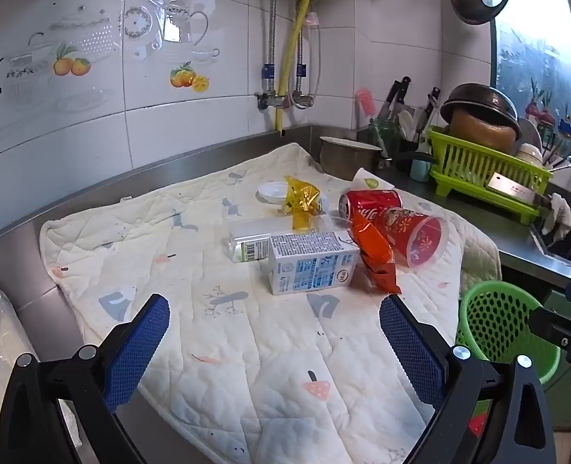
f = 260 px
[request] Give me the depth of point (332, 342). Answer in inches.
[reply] About 10.2 in.
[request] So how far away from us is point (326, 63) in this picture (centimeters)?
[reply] Point (326, 63) sits about 71.8 cm away.
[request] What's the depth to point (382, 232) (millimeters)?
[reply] The camera is 412 mm from point (382, 232).
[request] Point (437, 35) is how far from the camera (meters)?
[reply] Depth: 0.632 m.
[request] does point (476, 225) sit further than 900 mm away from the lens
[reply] no
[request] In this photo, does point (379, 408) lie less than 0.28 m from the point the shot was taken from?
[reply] yes
